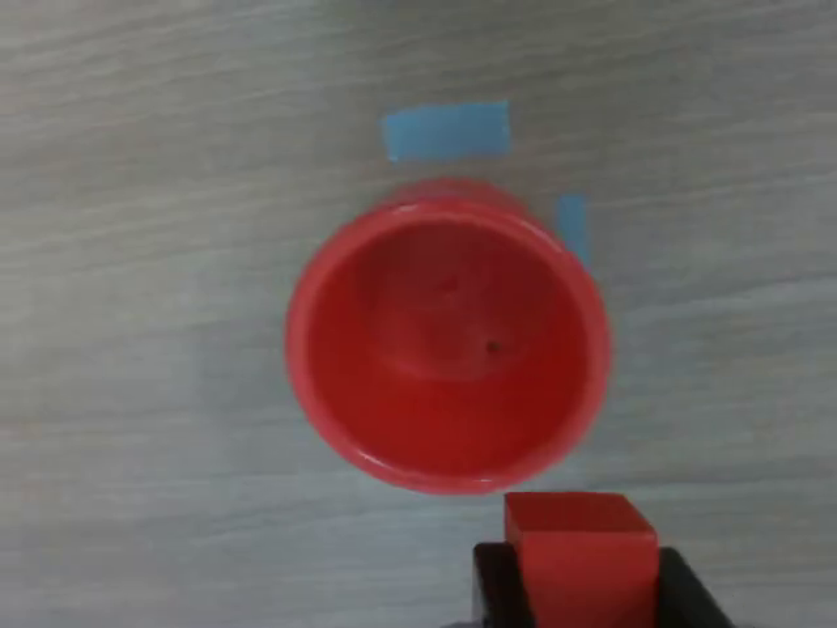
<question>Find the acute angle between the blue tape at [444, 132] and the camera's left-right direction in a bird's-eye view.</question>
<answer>About 5 deg</answer>
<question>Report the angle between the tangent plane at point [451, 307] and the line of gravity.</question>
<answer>About 85 deg</answer>
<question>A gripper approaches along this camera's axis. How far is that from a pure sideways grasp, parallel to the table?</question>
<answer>About 68 deg</answer>
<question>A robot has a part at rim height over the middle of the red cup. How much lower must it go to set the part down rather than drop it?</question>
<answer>About 0.069 m</answer>
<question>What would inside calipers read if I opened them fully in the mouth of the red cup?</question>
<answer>About 0.085 m</answer>
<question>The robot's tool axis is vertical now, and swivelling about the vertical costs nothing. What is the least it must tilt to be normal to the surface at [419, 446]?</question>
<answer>About 89 deg</answer>
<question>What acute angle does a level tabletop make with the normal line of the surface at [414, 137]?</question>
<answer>About 90 deg</answer>
